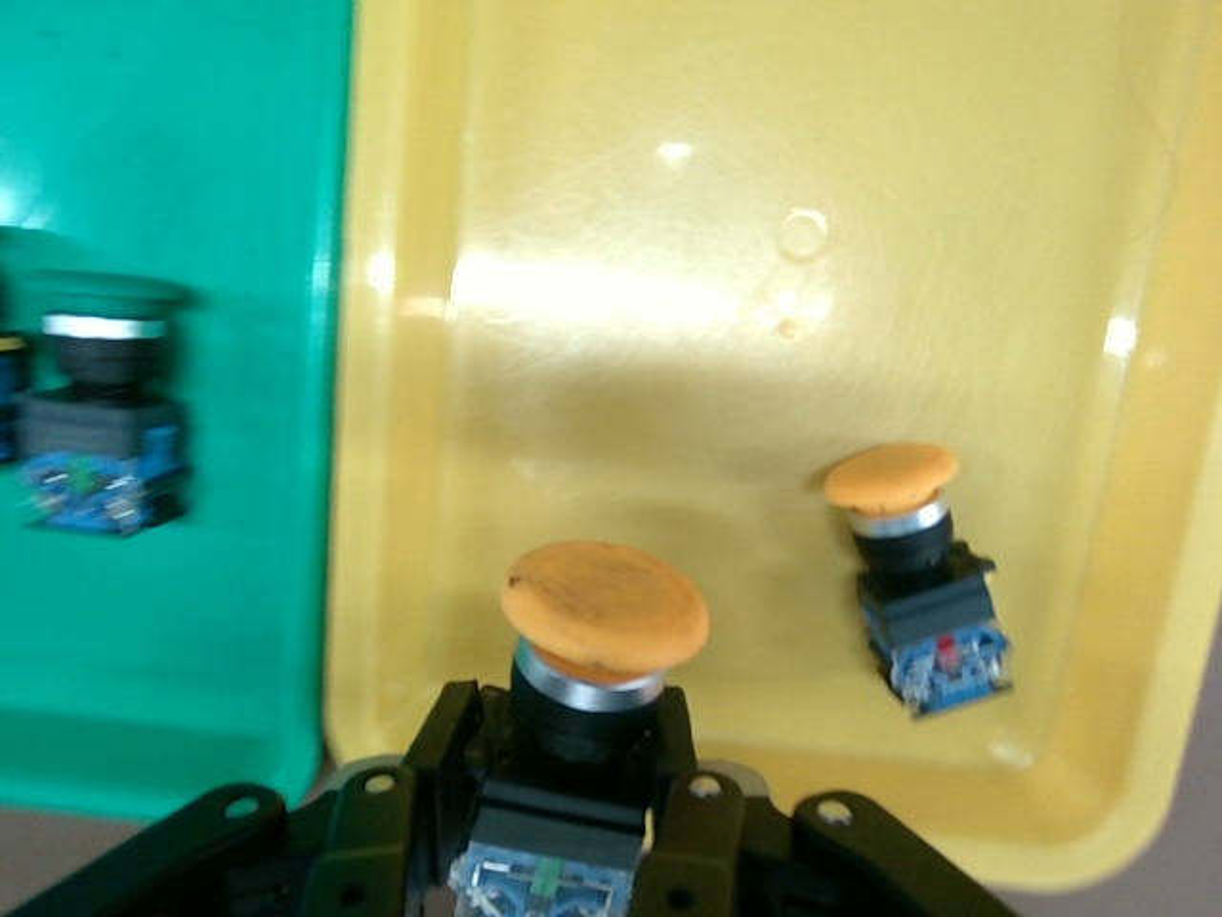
the yellow button at pixel (604, 612) width ... 3.8 cm
